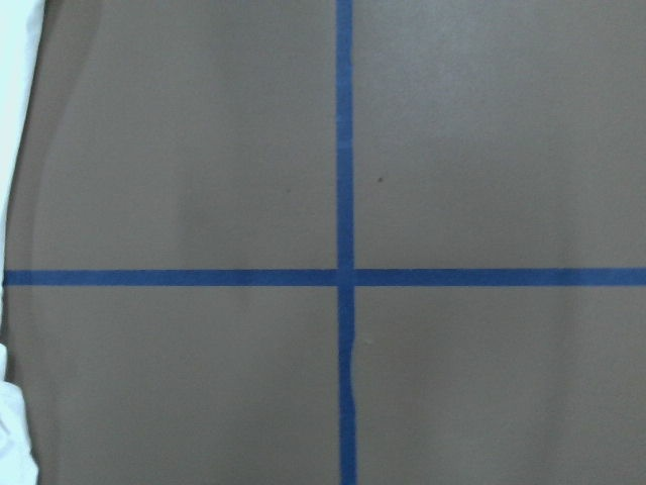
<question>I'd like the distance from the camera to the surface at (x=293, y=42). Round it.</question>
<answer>11 in</answer>
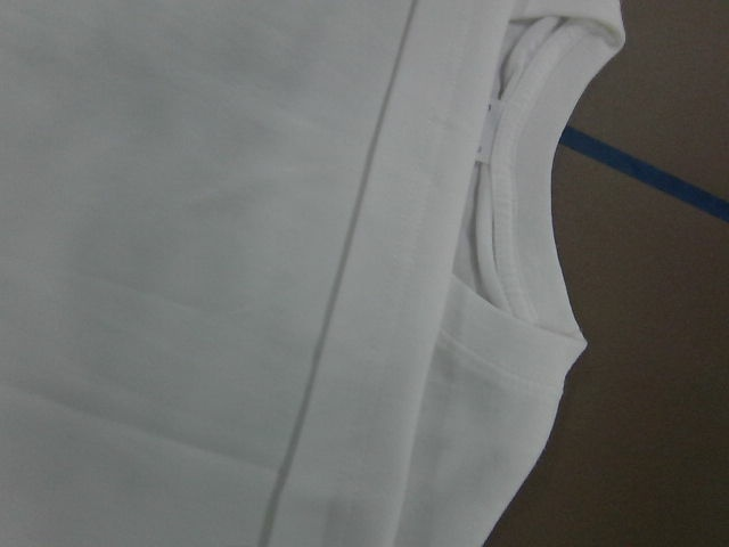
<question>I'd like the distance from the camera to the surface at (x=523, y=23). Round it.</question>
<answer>9 in</answer>
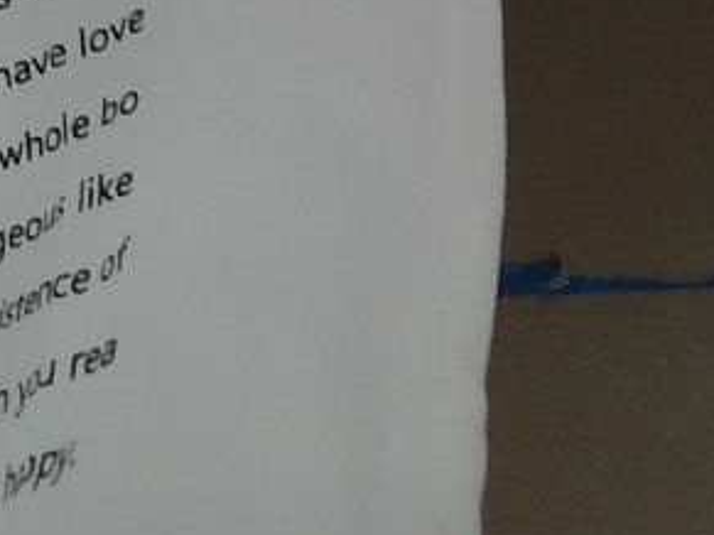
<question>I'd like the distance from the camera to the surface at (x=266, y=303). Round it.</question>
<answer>9 in</answer>
